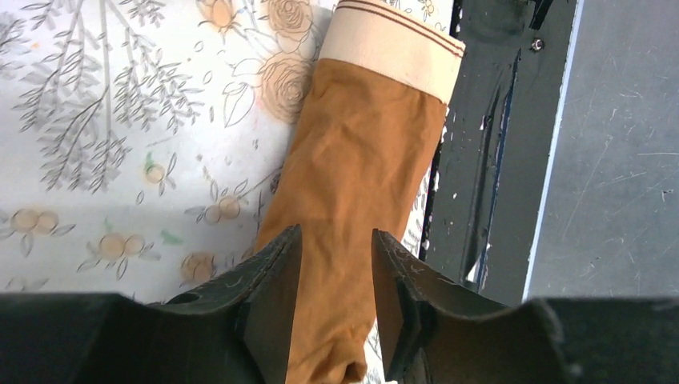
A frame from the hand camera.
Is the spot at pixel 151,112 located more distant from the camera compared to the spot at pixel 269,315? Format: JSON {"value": true}
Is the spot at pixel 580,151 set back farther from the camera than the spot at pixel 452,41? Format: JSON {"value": true}
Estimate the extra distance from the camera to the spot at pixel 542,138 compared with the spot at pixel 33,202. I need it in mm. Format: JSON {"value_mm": 133}
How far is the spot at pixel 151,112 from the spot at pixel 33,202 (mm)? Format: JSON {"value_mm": 67}
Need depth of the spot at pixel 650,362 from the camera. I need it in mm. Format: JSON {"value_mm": 30}
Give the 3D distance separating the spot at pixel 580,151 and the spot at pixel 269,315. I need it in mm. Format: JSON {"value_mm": 343}
